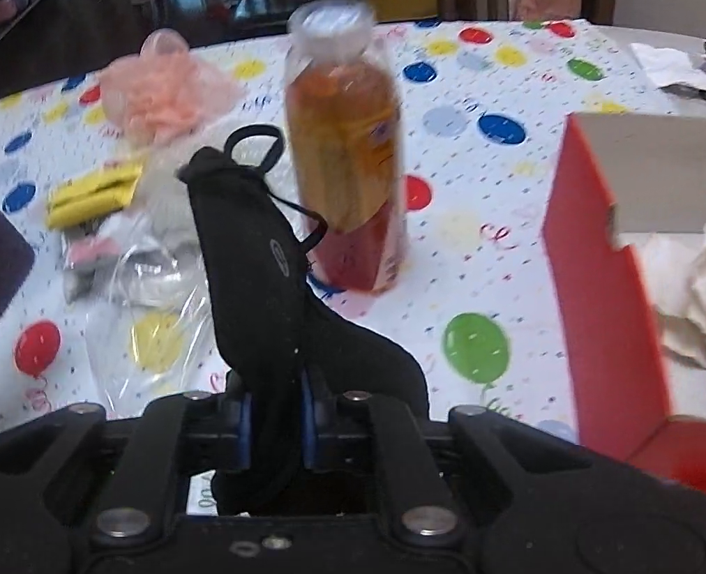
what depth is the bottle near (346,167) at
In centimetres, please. 27.7 cm
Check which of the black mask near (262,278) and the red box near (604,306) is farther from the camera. The red box
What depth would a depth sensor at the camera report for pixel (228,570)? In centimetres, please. 5.1 cm
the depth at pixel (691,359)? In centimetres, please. 29.9 cm
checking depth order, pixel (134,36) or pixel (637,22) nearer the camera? Pixel (637,22)
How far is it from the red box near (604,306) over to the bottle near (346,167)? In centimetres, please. 15.9 cm
